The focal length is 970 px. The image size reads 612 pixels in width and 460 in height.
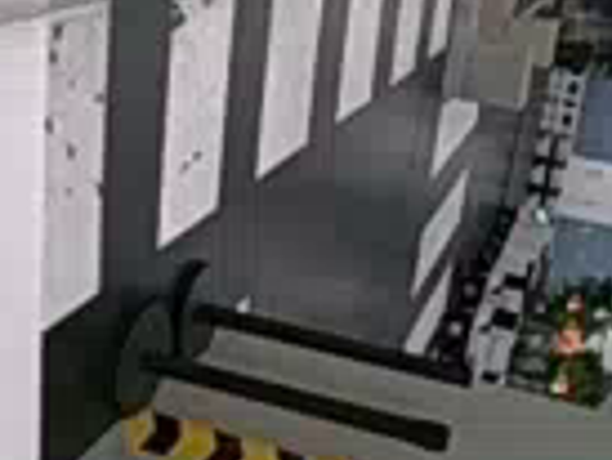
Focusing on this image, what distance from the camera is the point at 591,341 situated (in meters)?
11.173

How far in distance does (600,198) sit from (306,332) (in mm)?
12882

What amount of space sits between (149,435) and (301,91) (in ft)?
4.811

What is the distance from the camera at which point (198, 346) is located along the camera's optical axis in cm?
313.2

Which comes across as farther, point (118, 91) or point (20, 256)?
point (118, 91)

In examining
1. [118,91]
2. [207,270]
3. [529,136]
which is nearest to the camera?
[118,91]

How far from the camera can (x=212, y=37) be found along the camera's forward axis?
2746 millimetres

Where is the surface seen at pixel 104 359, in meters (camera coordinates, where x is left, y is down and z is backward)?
(0.533, 0.342, -2.567)

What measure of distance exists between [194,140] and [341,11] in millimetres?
1351

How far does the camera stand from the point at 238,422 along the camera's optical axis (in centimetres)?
280.5

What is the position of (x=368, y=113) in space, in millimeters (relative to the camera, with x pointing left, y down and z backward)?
(-304, -573, -4762)

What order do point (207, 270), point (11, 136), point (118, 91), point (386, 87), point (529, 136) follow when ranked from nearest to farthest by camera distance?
point (11, 136) → point (118, 91) → point (207, 270) → point (386, 87) → point (529, 136)

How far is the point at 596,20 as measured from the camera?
1442.1 centimetres

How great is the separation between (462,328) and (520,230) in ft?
12.130

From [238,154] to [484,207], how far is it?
26.891 feet

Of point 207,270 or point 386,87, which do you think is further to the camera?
point 386,87

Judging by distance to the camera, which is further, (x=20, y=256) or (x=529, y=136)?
(x=529, y=136)

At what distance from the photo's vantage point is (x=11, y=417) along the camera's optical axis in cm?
68.3

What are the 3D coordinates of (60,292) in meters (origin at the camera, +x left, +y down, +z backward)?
(0.571, 0.145, -2.242)

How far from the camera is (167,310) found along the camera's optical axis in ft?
9.132

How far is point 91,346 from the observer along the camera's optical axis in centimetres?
247.3

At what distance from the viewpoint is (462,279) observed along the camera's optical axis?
33.641 ft

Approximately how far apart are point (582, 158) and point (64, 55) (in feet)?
45.291
